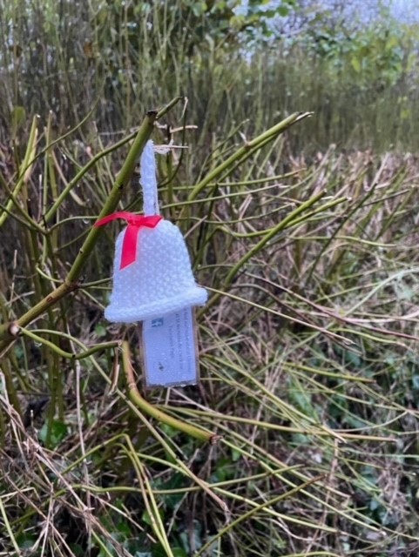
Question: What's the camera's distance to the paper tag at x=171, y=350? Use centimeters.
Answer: approx. 69.0 centimeters

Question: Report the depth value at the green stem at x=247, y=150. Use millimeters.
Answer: approx. 777 millimeters

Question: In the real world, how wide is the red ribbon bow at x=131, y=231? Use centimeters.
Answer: approx. 4.2 centimeters

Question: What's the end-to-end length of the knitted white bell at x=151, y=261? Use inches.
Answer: approx. 4.9 inches

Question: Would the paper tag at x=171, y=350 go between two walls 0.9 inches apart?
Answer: no

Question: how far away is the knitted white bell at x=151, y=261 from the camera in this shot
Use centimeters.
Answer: approx. 67.4 centimeters

